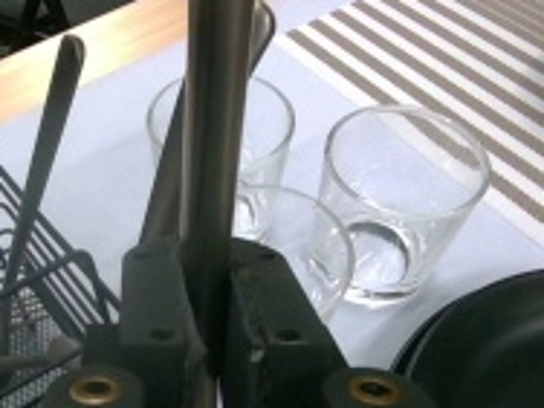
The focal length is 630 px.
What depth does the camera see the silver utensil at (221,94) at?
3.2in.

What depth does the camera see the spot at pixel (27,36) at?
35.2in.

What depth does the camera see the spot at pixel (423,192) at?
13.6in.

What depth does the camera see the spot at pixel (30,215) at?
8.3in.

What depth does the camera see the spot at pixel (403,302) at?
14.2in.

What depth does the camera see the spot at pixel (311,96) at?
18.3in.

